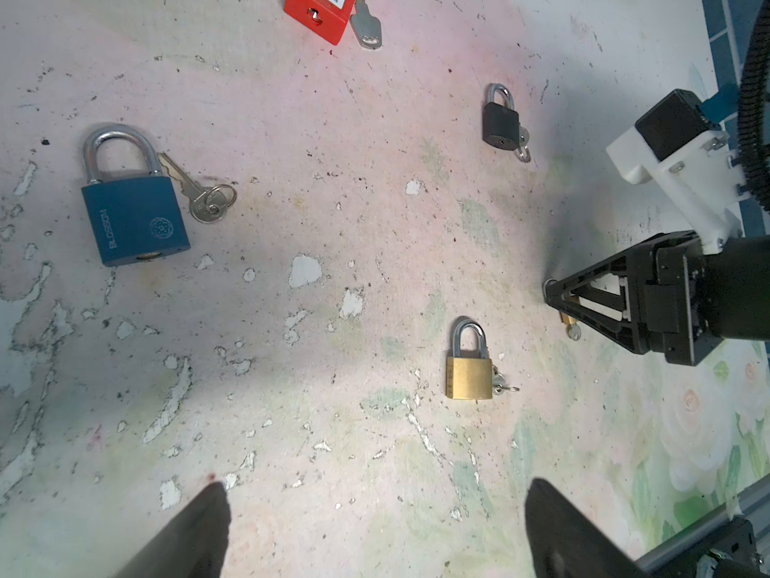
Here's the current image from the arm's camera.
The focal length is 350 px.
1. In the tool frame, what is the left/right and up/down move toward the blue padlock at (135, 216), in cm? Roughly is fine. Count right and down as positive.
(-11, -4)
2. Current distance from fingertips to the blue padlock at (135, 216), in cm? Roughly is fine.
16
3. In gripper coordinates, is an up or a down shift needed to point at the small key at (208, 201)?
up
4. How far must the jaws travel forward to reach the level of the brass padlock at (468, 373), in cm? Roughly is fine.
13
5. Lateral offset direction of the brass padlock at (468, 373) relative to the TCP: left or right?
right
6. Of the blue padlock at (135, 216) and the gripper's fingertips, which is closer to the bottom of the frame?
the gripper's fingertips
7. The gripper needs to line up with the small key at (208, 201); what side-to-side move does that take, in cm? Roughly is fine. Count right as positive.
-9
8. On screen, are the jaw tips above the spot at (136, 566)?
yes
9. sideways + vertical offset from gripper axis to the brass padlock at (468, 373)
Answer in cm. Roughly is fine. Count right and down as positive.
(7, 7)
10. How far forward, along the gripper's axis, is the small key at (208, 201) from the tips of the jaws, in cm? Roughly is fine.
14
